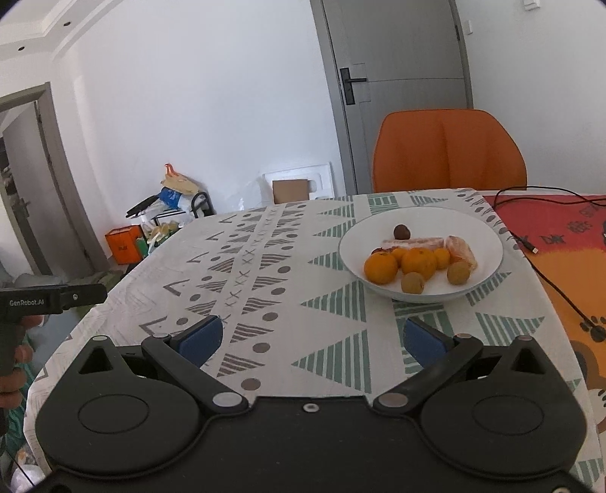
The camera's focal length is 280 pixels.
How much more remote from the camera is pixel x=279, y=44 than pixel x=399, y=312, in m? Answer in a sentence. Depth-wise, pixel x=279, y=44 exceeds pixel x=399, y=312 by 1.1 m.
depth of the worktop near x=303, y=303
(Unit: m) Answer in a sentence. In camera coordinates, the worktop near x=303, y=303 has a depth of 0.3 m.
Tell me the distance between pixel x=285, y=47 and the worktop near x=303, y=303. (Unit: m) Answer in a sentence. The real-world distance between pixel x=285, y=47 and the worktop near x=303, y=303 is approximately 1.7 m.
